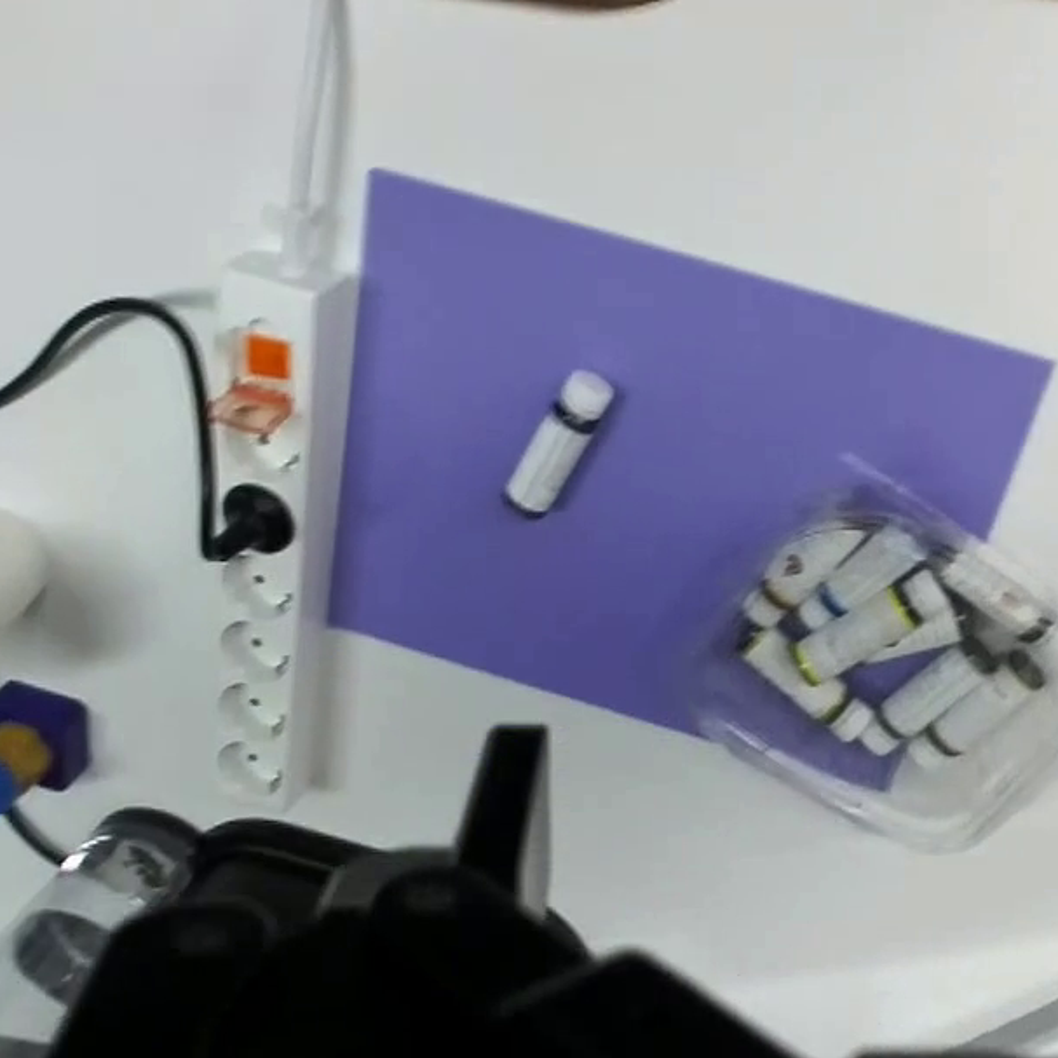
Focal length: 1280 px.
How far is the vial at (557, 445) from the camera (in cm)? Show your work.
Physical size ≈ 7.8 cm
Edge pixels: (521, 511), (596, 375)
Size in pixels = √((596 − 521)² + (511 − 375)²) = 155 px
Depth = focal length × physical size ÷ size in pixels = 1280 × 7.8 ÷ 155 = 64.4 cm
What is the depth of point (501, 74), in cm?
55.7
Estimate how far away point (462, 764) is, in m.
0.76
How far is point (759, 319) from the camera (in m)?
0.59
